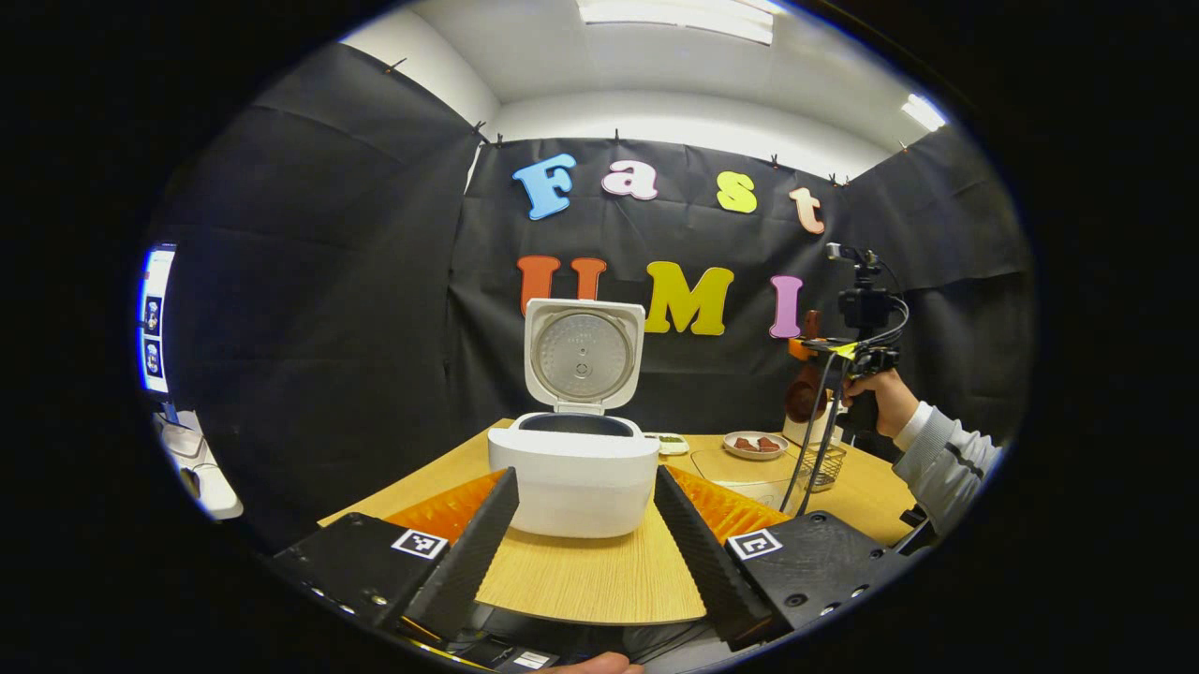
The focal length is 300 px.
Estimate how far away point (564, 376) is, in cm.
59.0
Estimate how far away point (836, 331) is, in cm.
106.6
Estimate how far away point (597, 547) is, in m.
0.33
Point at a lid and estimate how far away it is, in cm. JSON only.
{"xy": [584, 333], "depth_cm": 57.5}
